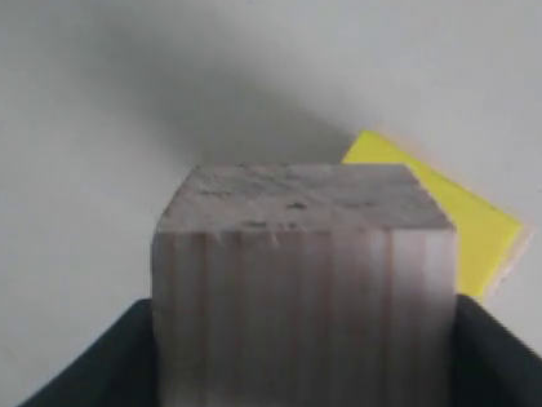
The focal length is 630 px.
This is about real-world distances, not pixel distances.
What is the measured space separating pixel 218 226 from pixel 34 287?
1.046 feet

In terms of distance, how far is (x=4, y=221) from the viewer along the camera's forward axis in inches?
15.39

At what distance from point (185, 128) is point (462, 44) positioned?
6.51 inches

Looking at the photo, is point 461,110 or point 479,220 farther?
point 461,110

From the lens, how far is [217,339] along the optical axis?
10.0cm

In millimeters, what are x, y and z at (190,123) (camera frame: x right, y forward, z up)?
(-47, 373, 47)

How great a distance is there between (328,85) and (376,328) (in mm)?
274

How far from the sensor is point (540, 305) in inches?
13.17

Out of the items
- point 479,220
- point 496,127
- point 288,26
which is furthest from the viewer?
point 288,26

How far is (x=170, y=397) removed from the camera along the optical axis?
0.102 m

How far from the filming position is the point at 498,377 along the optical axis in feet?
0.279

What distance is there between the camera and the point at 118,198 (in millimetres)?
379

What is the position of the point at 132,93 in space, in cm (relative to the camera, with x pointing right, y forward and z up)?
(-8.3, 38.1, 6.6)

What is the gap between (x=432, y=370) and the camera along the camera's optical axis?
102mm

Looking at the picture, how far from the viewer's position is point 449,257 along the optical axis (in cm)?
9.8

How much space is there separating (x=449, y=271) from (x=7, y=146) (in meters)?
0.352

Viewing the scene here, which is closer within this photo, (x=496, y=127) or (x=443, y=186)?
(x=443, y=186)

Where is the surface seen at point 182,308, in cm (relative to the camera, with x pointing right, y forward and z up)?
(-1.3, 9.9, -1.6)

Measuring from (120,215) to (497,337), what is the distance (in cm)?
30.8

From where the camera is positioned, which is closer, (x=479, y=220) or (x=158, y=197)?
(x=479, y=220)

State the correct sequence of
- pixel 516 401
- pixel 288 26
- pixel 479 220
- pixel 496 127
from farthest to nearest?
pixel 288 26
pixel 496 127
pixel 479 220
pixel 516 401

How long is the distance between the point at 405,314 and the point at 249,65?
0.945ft

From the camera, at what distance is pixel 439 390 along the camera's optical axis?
10.2 cm
